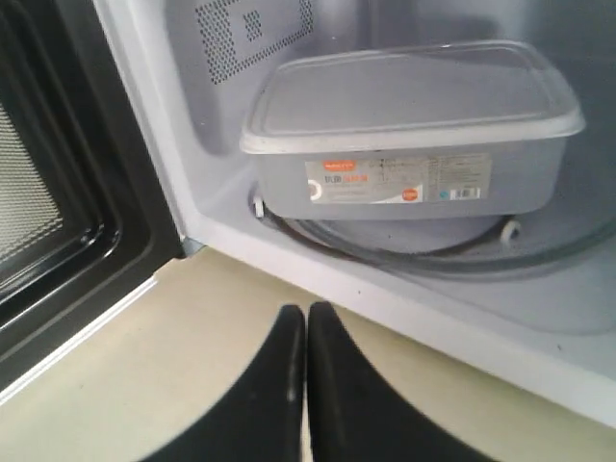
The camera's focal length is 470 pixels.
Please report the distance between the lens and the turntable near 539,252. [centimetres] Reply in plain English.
In this image, the depth of the turntable near 539,252 is roughly 26.9 centimetres.

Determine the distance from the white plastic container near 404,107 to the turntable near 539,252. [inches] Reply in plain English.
As the crow flies, the white plastic container near 404,107 to the turntable near 539,252 is 4.4 inches.

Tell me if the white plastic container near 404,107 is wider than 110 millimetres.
yep

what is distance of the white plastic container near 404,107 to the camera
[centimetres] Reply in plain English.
Along the camera's viewing axis, the white plastic container near 404,107 is 27.5 centimetres out.

